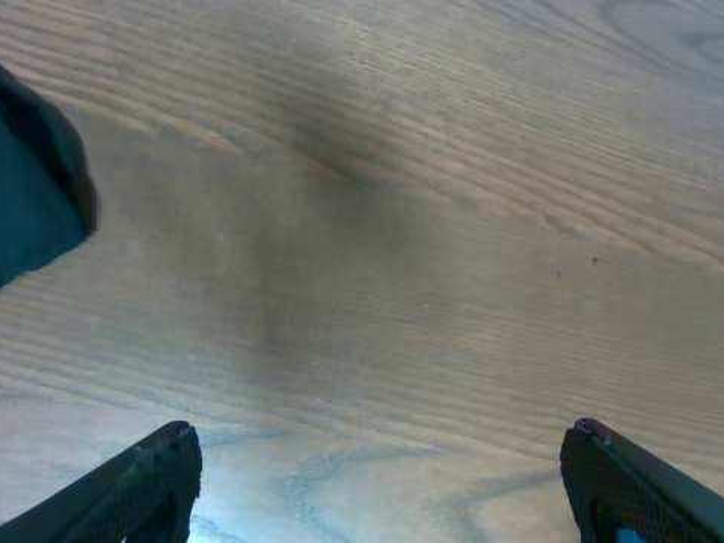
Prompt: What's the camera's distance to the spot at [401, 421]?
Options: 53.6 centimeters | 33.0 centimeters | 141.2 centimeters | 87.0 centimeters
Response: 33.0 centimeters

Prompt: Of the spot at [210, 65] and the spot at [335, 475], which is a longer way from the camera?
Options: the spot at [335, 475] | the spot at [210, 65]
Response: the spot at [210, 65]

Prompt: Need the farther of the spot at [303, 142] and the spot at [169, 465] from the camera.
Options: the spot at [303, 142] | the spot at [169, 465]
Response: the spot at [303, 142]

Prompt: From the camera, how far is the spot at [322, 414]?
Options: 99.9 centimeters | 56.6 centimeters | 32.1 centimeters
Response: 32.1 centimeters

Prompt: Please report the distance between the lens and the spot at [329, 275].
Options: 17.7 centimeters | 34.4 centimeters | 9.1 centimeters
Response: 34.4 centimeters

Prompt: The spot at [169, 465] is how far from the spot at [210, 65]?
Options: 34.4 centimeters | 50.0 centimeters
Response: 34.4 centimeters

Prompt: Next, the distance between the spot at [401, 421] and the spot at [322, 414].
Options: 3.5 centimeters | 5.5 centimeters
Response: 5.5 centimeters

